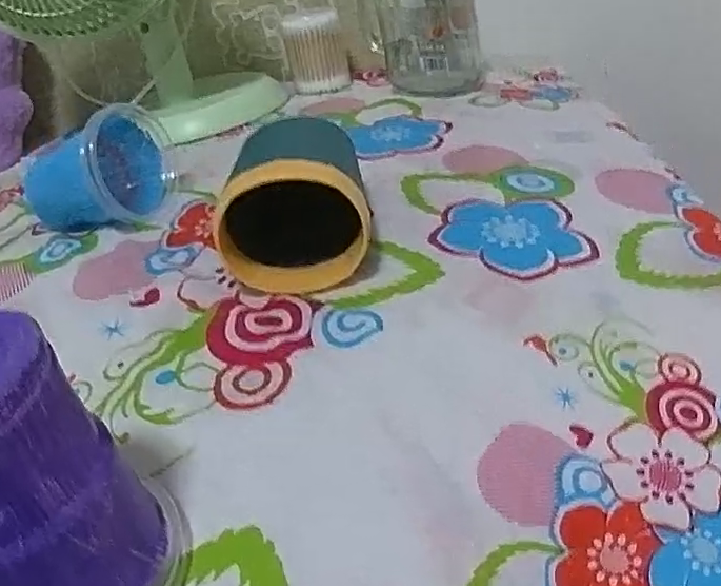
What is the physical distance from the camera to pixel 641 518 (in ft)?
0.540

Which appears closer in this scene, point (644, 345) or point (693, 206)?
point (644, 345)

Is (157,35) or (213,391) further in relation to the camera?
(157,35)

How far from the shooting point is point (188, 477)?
19.7 cm

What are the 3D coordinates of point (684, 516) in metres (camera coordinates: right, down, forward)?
(0.097, 0.058, 0.164)

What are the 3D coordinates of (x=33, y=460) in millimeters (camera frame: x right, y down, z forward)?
(-70, 34, 122)

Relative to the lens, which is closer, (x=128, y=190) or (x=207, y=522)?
(x=207, y=522)

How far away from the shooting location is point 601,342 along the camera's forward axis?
23.4cm

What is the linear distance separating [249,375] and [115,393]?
56 millimetres

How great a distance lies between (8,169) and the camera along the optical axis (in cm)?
59.7

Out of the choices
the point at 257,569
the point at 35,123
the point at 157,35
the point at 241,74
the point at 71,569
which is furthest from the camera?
the point at 35,123

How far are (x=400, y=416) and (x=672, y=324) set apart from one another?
0.121m

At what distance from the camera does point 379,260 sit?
0.302 meters

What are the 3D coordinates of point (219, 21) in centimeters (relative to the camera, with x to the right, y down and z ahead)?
(-13.3, -29.4, 63.7)

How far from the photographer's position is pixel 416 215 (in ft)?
1.113

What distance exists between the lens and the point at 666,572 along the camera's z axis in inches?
5.86

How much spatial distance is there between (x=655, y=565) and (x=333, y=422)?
0.113 meters

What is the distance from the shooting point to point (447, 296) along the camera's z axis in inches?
10.64

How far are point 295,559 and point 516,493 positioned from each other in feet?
0.220

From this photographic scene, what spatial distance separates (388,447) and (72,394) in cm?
10.1

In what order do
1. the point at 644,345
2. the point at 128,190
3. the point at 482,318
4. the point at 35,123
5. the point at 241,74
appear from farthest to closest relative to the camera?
the point at 35,123 → the point at 241,74 → the point at 128,190 → the point at 482,318 → the point at 644,345

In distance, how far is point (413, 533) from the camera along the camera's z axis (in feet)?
0.560

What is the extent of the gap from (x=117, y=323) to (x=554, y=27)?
56.2 centimetres
